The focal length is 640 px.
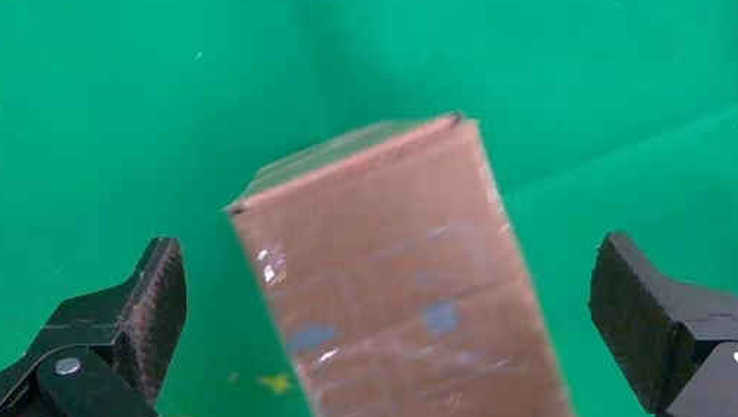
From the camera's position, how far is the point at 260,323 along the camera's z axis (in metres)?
0.42

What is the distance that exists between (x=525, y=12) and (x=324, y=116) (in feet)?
0.47

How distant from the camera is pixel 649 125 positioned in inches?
17.05

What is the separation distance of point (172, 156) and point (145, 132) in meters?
0.02

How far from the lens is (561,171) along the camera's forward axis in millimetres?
429

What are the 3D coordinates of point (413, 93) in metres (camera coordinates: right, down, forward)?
(0.027, -0.072, 0.403)

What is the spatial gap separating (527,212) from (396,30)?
14.7 cm

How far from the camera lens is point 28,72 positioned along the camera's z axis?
0.36 meters

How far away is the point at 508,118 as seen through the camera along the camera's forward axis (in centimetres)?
41.6

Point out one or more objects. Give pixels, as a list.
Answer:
- box (411, 332)

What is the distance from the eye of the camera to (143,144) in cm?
38.1

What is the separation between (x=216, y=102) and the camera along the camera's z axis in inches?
15.17

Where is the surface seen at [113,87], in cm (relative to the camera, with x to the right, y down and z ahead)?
(-15.1, -7.1, 37.2)

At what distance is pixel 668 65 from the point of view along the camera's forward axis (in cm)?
42.9

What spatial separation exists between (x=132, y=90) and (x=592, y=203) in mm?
304
